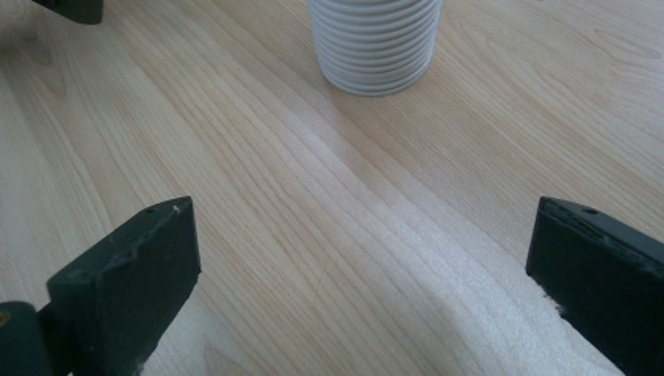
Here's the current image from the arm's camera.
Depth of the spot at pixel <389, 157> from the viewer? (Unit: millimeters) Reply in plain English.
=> The z-distance from the camera to the spot at pixel <389, 157> is 186 mm.
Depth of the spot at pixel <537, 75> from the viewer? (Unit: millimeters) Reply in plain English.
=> The z-distance from the camera to the spot at pixel <537, 75> is 196 mm.
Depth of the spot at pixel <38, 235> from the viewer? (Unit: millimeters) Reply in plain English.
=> The z-distance from the camera to the spot at pixel <38, 235> is 196 mm.
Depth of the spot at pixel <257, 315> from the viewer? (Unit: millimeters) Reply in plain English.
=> The z-distance from the camera to the spot at pixel <257, 315> is 160 mm.
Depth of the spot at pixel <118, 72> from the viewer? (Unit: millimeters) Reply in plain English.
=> The z-distance from the camera to the spot at pixel <118, 72> is 246 mm.
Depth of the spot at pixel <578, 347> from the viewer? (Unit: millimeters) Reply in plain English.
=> The z-distance from the camera to the spot at pixel <578, 347> is 138 mm.
